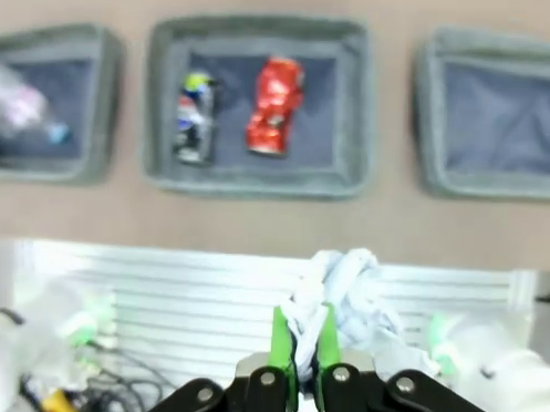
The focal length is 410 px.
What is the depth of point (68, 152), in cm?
53.9
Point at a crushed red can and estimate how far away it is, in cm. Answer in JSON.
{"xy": [280, 80], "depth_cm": 49.3}
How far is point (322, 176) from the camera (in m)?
0.54
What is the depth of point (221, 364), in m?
0.72
